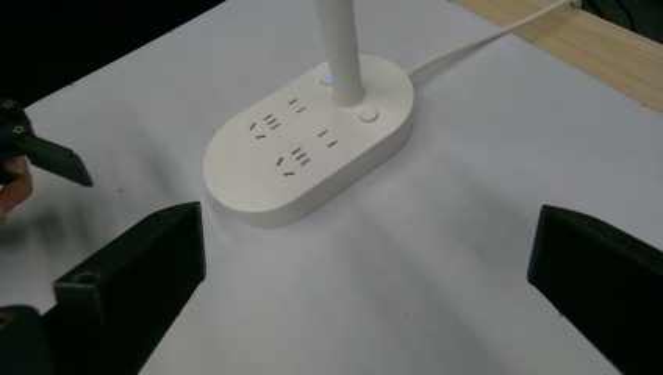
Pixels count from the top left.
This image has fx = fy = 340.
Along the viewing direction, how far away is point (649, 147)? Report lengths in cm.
The camera is 24.3 cm from point (649, 147).
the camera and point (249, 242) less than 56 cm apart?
yes
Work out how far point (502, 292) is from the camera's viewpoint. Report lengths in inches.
I'd say 8.4 in.
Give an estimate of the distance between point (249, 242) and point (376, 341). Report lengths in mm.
approx 115 mm
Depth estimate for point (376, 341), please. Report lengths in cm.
Estimated at 21.1 cm.
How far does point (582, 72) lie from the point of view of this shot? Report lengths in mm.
I'd say 287 mm.
